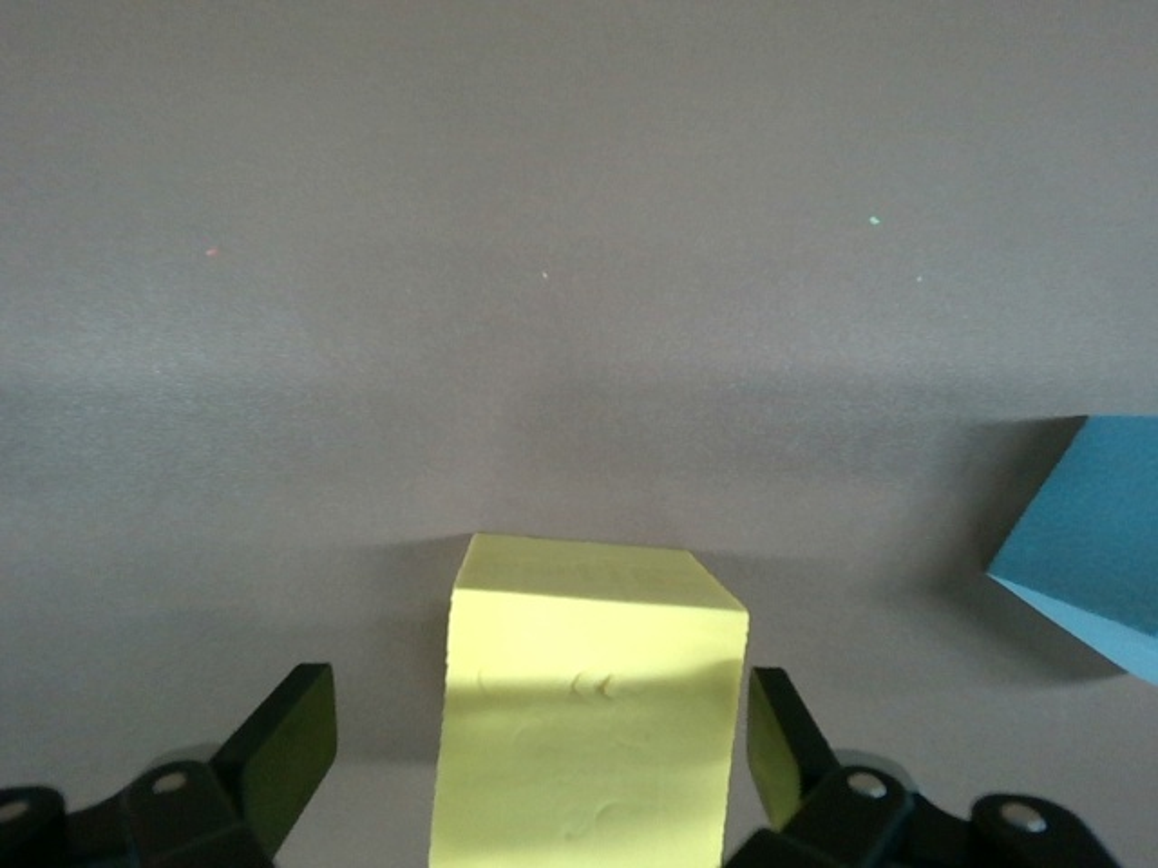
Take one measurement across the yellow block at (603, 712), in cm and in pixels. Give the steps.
Real size ≈ 6.0 cm
Opposite edges: (445, 699), (735, 724)
Size in pixels = √((735 - 445)² + (724 - 699)²) = 291 px
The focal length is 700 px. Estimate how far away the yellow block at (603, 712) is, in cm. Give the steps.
Distance from the camera = focal length × real size / size in pixels = 700 × 6.0 / 291 = 14.4 cm
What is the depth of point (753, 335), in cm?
20.2
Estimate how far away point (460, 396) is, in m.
0.197
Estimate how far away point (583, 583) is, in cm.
15.5
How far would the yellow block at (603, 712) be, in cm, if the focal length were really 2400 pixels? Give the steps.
Distance from the camera = focal length × real size / size in pixels = 2400 × 6.0 / 291 = 49.5 cm
